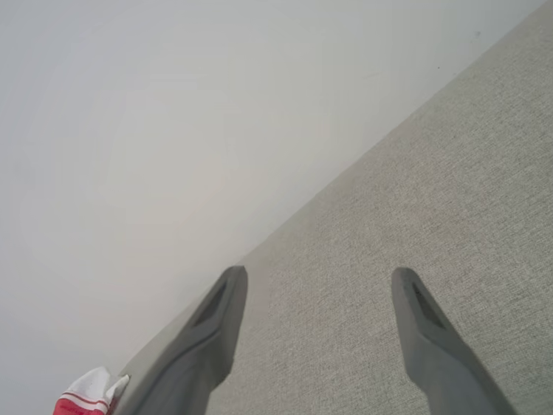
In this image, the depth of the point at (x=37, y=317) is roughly 890 mm.
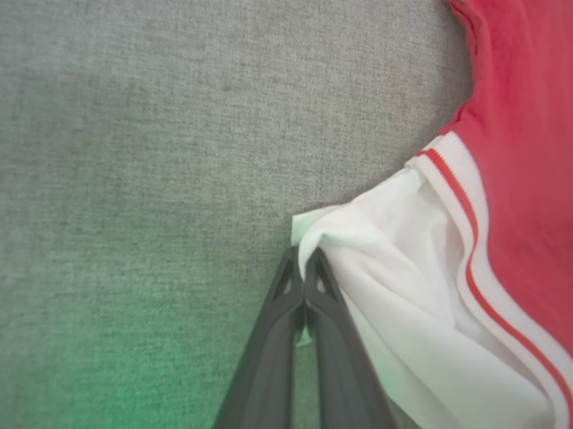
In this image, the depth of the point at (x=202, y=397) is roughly 89 mm.
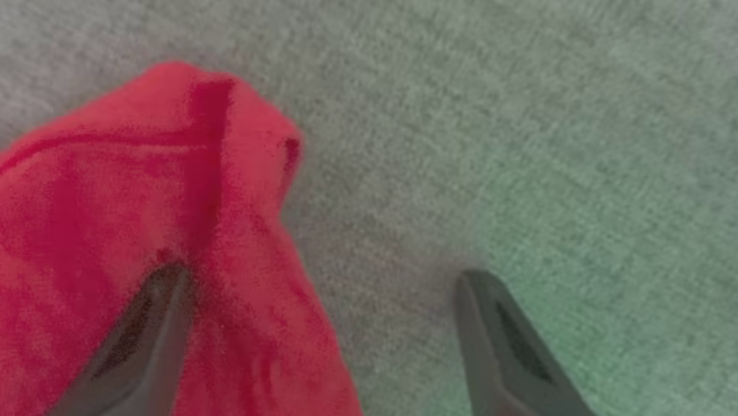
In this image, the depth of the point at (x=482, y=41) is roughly 98 mm.
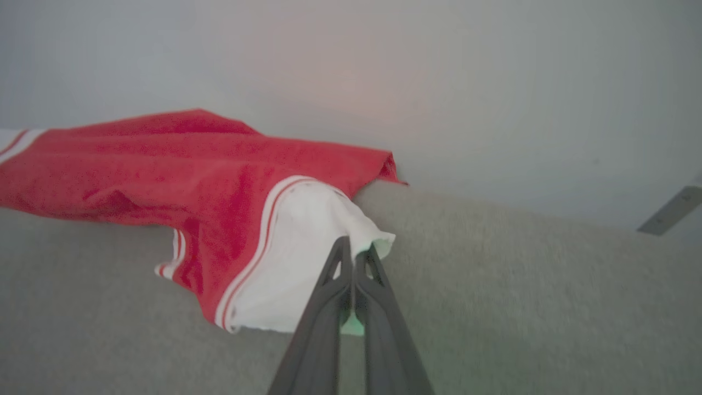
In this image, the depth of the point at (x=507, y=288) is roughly 185 mm.
